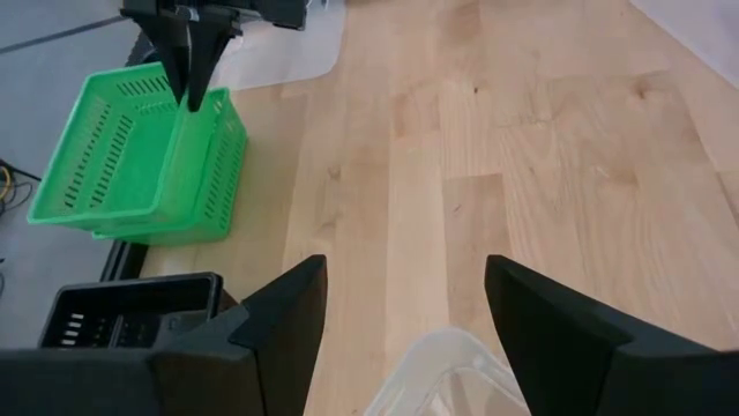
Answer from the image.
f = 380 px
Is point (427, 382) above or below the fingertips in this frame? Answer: Below.
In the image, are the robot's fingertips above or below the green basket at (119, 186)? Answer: Below.
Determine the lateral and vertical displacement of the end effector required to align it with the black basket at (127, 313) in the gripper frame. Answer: 227 mm to the left, then 141 mm down.
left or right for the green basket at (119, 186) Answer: Left.
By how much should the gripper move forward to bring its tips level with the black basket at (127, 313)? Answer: 179 mm.
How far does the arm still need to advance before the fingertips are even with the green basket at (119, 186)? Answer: 243 mm.
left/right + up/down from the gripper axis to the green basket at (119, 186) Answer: 253 mm to the left, then 43 mm down.
